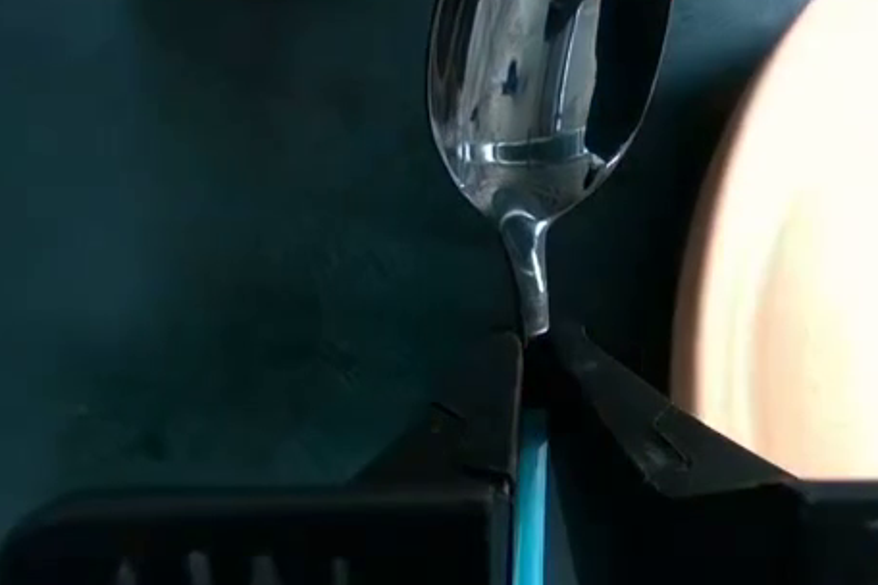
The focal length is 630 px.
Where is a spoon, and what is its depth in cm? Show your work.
Position in the image: (551, 18)
Opposite edges: (428, 87), (633, 132)
Apparent span = sqrt((633 - 428)^2 + (132 - 87)^2) = 210 px
Actual span ≈ 3.7 cm
Depth = focal length * actual span / apparent span = 630 * 3.7 / 210 = 11.1 cm
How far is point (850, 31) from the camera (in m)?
0.148
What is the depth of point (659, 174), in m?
0.153
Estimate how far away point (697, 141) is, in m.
0.157
